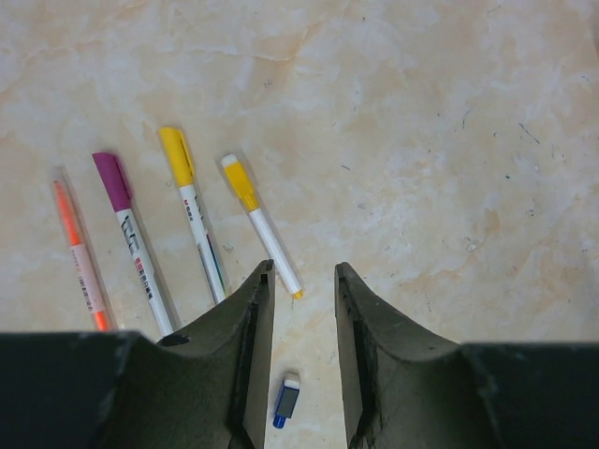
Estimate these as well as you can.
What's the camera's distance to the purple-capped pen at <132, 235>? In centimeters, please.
24.9 cm
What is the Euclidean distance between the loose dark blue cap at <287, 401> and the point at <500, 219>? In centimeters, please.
21.7 cm
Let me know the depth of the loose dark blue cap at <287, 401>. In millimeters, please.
267 mm
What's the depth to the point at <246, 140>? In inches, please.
10.4 in
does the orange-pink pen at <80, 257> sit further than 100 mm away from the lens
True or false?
True
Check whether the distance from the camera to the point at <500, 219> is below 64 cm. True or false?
True
